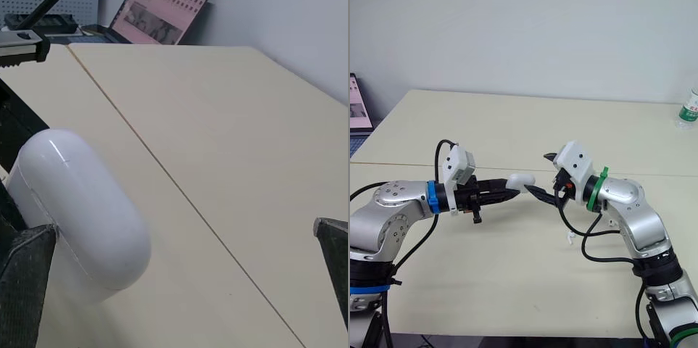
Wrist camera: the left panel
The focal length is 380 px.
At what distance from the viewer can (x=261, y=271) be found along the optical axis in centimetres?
28.6

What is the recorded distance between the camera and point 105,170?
11.0 centimetres

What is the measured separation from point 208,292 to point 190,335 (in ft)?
0.125

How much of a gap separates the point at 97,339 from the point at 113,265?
131 millimetres

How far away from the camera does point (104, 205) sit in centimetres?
10.1

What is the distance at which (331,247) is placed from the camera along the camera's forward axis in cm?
9.5

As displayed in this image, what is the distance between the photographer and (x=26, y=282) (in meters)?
0.078

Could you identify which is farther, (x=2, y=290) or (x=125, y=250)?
(x=125, y=250)

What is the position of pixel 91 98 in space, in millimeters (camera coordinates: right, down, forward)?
(-101, -92, 458)

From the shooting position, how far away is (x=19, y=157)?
0.109m

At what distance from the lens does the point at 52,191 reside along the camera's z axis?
0.102 m

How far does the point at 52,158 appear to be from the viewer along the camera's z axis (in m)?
0.105

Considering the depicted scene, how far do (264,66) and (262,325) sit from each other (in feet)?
1.922

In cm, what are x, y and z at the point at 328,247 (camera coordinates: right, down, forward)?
(4.0, 1.9, 9.7)

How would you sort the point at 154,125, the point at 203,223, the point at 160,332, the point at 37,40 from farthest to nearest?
the point at 154,125
the point at 203,223
the point at 160,332
the point at 37,40

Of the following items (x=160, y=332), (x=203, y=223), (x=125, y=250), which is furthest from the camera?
(x=203, y=223)

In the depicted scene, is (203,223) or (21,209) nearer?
(21,209)

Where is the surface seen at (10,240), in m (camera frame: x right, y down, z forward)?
(-0.036, 0.015, 0.079)

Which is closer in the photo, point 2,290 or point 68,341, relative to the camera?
point 2,290

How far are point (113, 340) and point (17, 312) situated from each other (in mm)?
152

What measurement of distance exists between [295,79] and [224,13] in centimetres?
27.1

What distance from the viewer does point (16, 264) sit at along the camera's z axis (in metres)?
0.074
